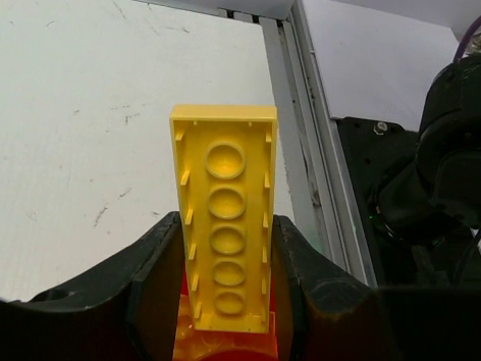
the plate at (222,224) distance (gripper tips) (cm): 1
